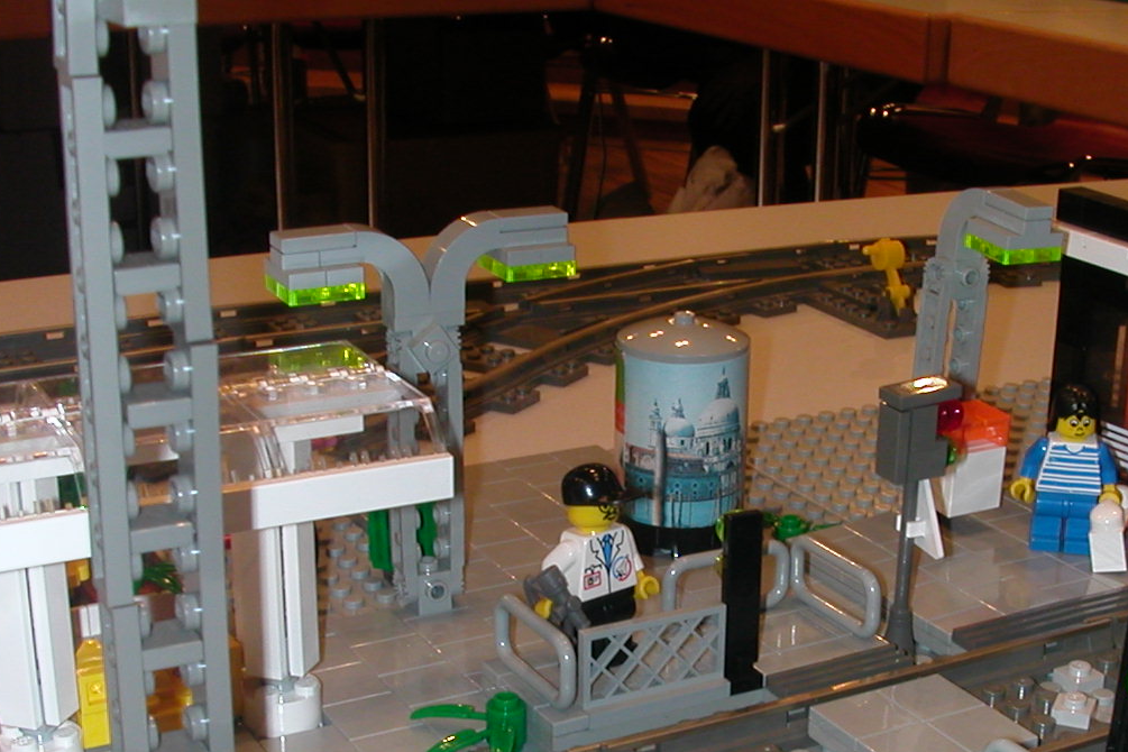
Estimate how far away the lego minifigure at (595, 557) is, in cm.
38.4
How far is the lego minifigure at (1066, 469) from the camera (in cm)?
47.3
